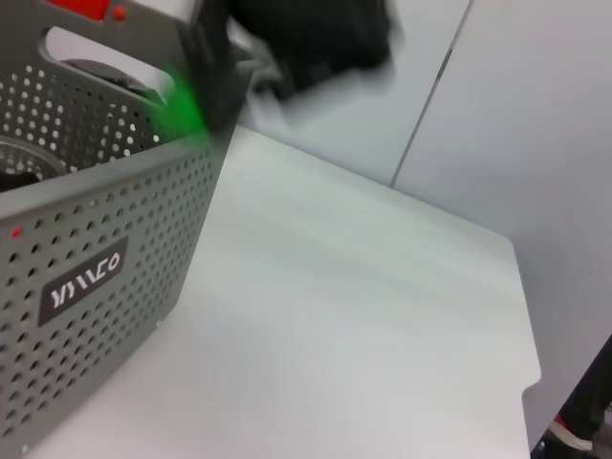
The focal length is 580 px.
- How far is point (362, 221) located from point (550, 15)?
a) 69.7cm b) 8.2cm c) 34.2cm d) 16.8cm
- c
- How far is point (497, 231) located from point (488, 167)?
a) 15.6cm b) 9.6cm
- b
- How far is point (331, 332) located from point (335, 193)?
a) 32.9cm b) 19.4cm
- a
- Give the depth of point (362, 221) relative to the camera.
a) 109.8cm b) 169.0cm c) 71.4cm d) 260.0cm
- c
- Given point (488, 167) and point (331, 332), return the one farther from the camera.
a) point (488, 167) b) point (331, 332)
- a
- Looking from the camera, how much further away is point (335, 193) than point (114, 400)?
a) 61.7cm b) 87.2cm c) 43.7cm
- c
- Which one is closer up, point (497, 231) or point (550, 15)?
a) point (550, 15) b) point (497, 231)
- a
